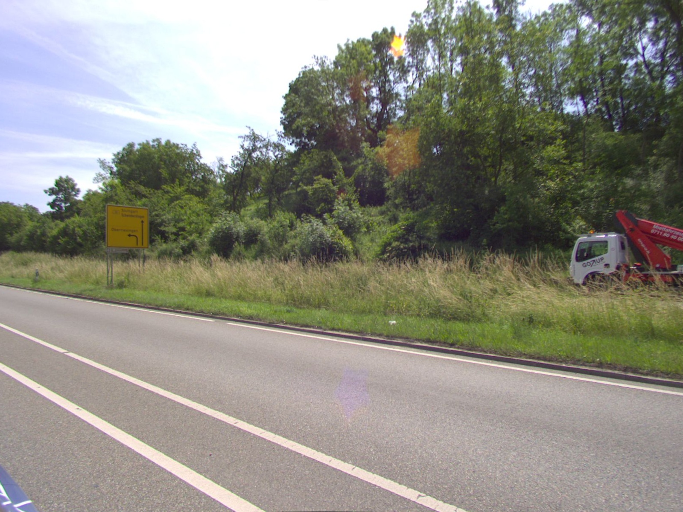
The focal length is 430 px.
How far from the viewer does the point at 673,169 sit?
2896cm

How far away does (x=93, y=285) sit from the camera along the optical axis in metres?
22.3

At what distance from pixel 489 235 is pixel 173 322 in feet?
65.0

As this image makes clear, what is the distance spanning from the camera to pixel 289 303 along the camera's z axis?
12513 mm

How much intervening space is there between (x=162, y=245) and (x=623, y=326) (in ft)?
135

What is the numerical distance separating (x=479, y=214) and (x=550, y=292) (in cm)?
1783

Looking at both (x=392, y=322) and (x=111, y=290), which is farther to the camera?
(x=111, y=290)

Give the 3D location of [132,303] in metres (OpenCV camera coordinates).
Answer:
(-7.27, 1.59, 14.59)

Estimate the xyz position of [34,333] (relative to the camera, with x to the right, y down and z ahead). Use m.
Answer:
(-6.66, 1.62, 9.00)

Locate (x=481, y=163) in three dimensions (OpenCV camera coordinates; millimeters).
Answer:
(9607, -6202, 29578)

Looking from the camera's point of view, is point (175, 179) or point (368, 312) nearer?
point (368, 312)

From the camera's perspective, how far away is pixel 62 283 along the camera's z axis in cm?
2527

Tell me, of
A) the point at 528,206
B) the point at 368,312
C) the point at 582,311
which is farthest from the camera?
the point at 528,206

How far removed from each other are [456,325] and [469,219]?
1838cm

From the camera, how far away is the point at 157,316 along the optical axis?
461 inches

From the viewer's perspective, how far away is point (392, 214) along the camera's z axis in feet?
105

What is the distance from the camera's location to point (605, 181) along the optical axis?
24.8 meters

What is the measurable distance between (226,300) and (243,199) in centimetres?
3595

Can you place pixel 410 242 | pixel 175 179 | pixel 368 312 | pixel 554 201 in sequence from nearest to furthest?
1. pixel 368 312
2. pixel 410 242
3. pixel 554 201
4. pixel 175 179

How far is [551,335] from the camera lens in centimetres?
745

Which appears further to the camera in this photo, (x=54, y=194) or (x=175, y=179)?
(x=54, y=194)

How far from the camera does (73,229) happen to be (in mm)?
52581

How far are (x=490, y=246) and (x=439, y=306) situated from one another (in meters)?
17.7
